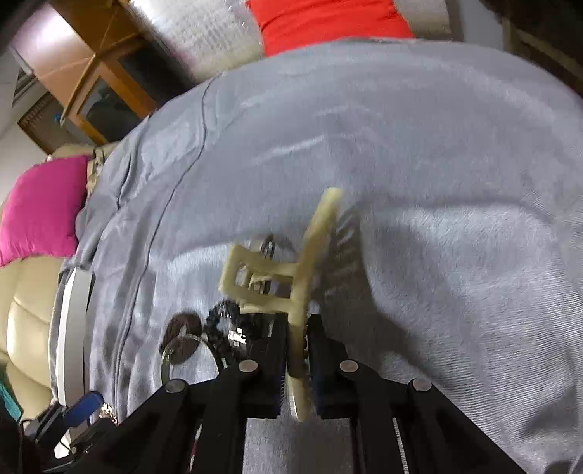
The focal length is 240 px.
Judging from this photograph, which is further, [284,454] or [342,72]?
[342,72]

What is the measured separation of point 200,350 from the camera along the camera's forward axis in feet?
0.528

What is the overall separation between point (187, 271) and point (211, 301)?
57 millimetres

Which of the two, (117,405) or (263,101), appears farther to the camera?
(263,101)

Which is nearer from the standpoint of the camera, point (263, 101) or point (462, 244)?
point (462, 244)

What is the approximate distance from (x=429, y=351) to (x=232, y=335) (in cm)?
12.1

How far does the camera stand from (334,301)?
0.441 ft

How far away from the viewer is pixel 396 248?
13.2 centimetres

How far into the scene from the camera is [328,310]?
5.26 inches

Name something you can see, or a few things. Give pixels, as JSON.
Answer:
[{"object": "beige sofa", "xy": [19, 325]}]

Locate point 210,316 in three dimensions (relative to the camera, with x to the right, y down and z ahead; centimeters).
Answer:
(-6.2, 6.0, 16.8)

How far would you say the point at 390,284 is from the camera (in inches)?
4.86

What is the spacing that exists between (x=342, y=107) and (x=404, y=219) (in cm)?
18.5

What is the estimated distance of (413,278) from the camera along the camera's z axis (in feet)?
0.389

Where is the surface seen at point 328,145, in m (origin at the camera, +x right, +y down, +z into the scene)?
(0.035, -0.089, 0.218)

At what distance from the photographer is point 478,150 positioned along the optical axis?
0.142 m

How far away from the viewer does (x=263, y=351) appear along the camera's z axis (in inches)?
3.39

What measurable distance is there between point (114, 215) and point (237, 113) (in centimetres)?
39.4
